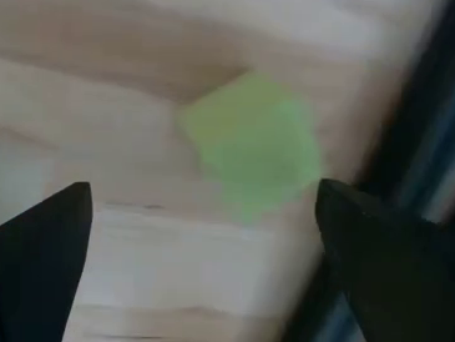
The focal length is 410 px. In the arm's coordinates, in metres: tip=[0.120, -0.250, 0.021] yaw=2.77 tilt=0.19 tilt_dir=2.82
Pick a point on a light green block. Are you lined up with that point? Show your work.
Light green block: pixel (249, 115)
Where the gripper would land: (178, 148)
Error right in the image: about 0.020 m
Error up in the image: about 0.015 m
Image right, in the arm's axes = (cos(yaw), sin(yaw)) = (cos(2.77), sin(2.77)) = (-0.932, 0.363)
Image up, in the arm's axes = (-sin(yaw), cos(yaw)) = (-0.363, -0.932)
Move = error right * image right + error up * image up = 0.020 * (-0.932, 0.363) + 0.015 * (-0.363, -0.932) = (-0.024, -0.007) m
New position = tip + move = (0.120, -0.250) + (-0.024, -0.007) = (0.096, -0.257) m
Distance to move = sqrt((-0.024)^2 + (-0.007)^2) = 0.025 m
Lined up (within 0.02 m)? 0.025 >= 0.02, so no
